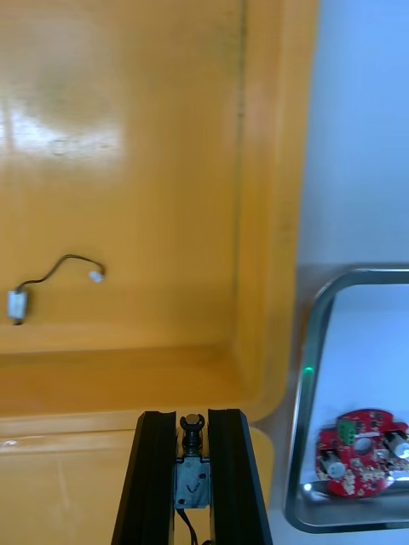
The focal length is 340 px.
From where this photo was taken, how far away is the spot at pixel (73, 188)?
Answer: 23.0 cm
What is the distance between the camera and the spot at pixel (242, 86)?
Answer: 21.9 cm
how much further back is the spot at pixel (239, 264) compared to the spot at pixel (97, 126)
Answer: 3.4 cm
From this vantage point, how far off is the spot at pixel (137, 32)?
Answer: 20.7 cm
